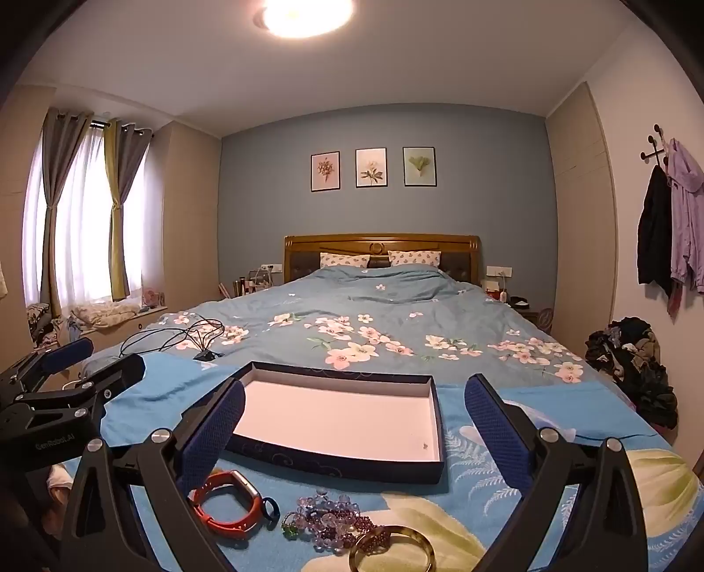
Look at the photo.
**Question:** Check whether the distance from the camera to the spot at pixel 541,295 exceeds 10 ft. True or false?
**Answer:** false

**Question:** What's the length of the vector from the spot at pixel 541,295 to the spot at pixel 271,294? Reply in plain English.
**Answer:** That's roughly 7.8 ft.

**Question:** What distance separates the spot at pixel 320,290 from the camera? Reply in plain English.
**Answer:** Roughly 5.6 ft.

